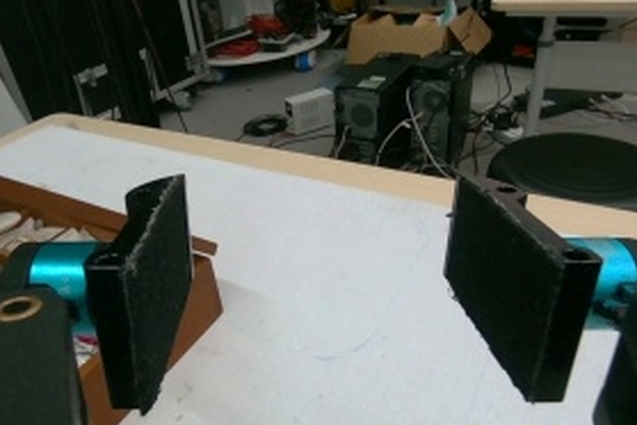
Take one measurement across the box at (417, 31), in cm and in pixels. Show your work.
Physical span ≈ 69.0 cm
Edge pixels: (350, 37), (487, 25)
Span in the image = √((487 - 350)² + (37 - 25)²) = 138 px
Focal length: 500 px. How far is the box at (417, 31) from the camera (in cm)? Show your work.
Distance = focal length × physical span / span in the image = 500 × 69.0 / 138 = 250.0 cm
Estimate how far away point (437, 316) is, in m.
0.339
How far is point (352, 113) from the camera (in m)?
1.684
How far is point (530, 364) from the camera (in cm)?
8.0
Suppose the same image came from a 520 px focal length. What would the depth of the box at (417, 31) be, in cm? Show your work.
Distance = focal length × physical span / span in the image = 520 × 69.0 / 138 = 260.0 cm
